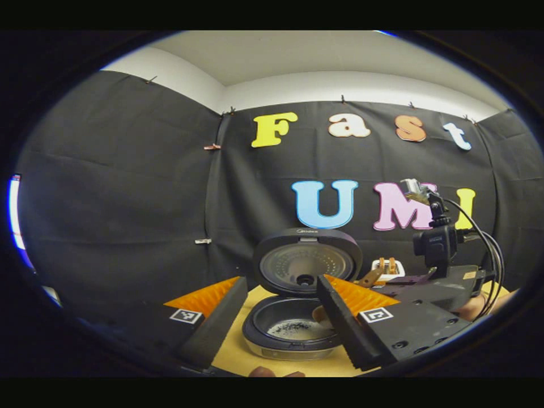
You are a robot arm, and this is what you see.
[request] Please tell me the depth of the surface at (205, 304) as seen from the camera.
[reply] 9.5 cm
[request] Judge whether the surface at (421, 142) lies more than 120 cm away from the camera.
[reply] no
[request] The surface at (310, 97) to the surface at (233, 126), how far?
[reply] 58.7 cm
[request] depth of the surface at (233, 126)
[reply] 107.5 cm
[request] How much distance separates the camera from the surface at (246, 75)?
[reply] 122.5 cm
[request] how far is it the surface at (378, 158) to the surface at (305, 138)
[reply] 43.4 cm
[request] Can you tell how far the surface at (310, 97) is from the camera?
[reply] 104.8 cm
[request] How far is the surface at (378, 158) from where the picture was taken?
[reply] 82.3 cm
